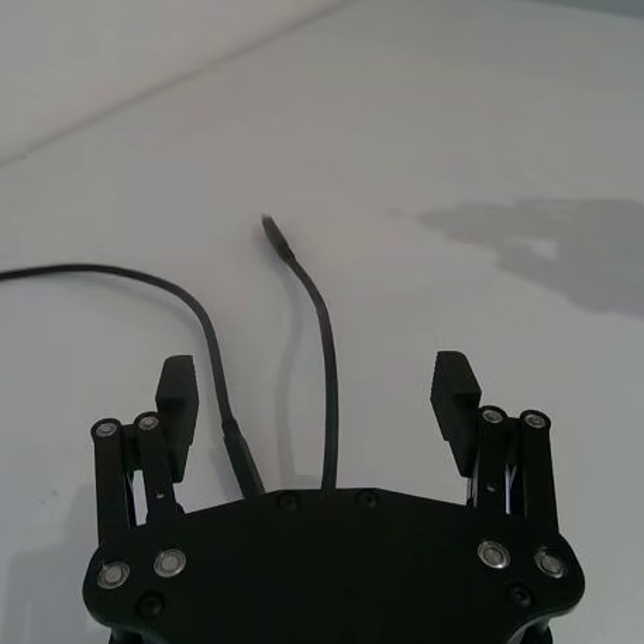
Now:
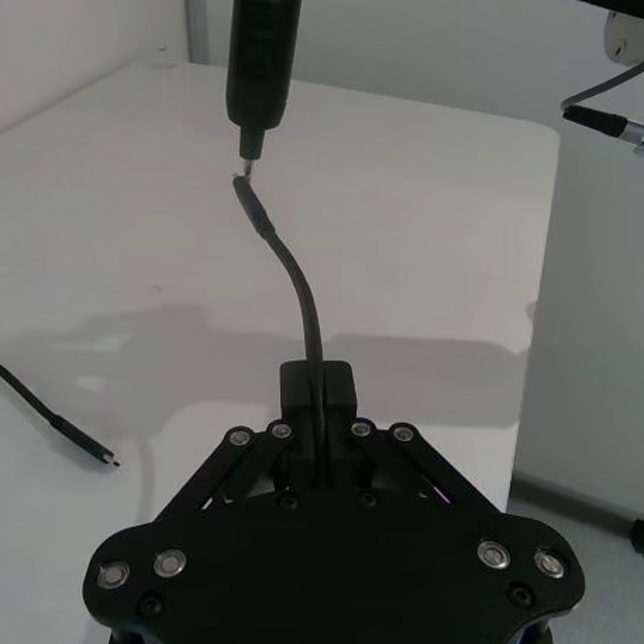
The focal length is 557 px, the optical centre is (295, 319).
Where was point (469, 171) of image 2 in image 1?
out of view
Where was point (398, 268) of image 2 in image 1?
out of view
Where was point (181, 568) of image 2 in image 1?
on the gripper
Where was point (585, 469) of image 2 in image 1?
out of view
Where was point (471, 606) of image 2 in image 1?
on the gripper
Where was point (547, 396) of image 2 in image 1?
out of view
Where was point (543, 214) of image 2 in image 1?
out of view
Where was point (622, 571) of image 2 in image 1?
out of view
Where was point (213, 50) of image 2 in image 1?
out of view
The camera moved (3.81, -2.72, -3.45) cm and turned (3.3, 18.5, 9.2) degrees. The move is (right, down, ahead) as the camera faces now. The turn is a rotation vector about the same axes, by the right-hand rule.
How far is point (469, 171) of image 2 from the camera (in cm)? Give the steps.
In image 1: out of view, so can't triangulate
Estimated depth ≈ 54.5 cm
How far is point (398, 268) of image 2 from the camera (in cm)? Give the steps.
In image 1: out of view, so can't triangulate
Estimated depth ≈ 42.0 cm
